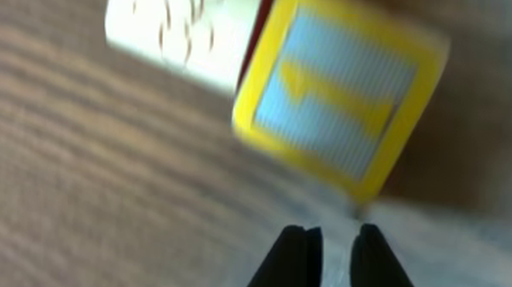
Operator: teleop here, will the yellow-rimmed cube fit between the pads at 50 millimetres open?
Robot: yes
